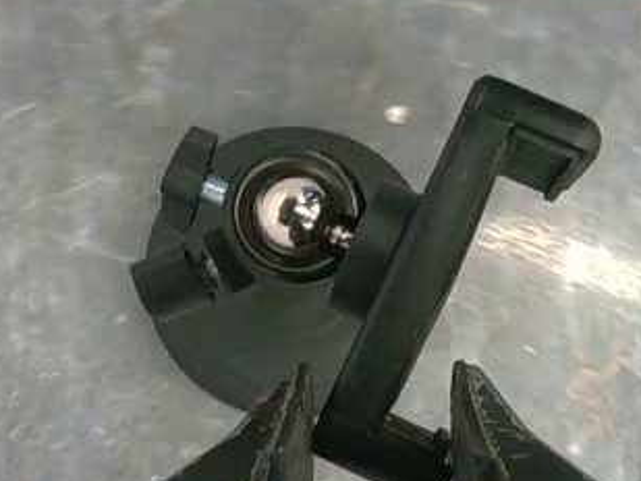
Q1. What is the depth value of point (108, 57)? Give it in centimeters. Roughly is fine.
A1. 34 centimeters

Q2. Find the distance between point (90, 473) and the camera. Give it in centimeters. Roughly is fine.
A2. 32 centimeters

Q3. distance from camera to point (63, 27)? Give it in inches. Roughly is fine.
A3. 13 inches

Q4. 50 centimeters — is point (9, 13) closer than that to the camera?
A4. yes

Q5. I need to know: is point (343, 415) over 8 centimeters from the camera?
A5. yes

